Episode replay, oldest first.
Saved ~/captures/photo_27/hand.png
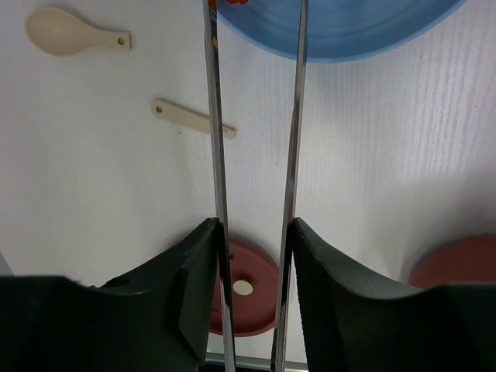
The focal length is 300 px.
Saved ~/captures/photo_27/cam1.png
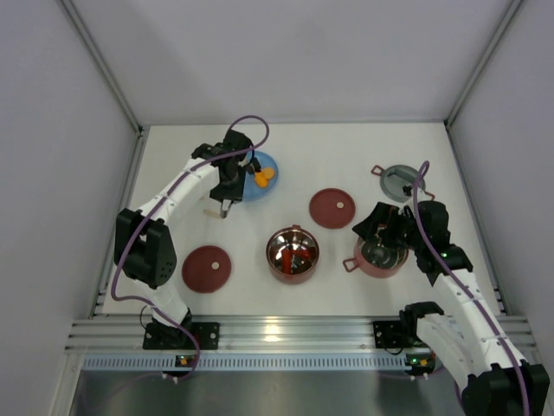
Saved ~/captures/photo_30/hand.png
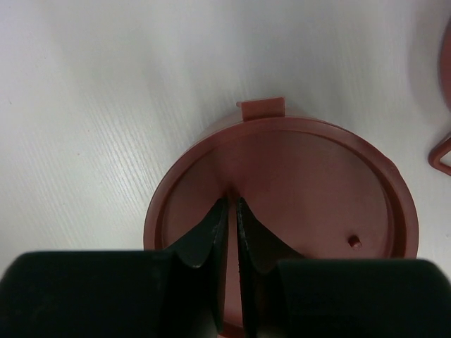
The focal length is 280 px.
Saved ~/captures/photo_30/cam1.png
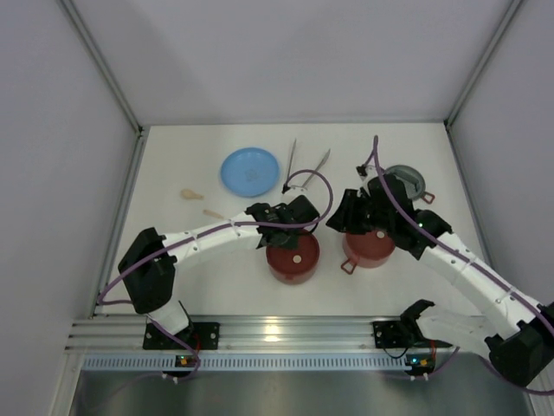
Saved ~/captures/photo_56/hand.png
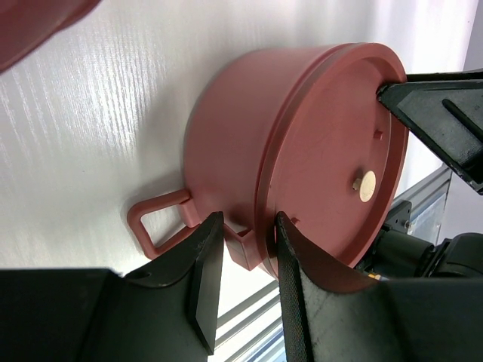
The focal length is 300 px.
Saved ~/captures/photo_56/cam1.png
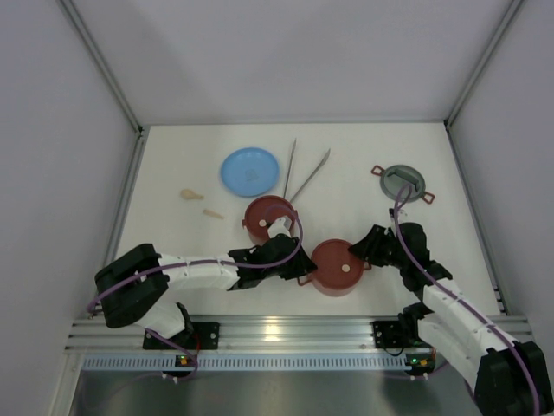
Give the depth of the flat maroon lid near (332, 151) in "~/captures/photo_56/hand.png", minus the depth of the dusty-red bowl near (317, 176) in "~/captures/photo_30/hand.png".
31 mm.
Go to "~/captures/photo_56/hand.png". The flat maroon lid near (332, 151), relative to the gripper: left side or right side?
Right.
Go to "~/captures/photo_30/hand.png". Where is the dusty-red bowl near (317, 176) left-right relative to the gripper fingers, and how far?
43 mm right.
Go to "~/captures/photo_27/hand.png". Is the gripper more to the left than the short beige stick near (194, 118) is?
No.
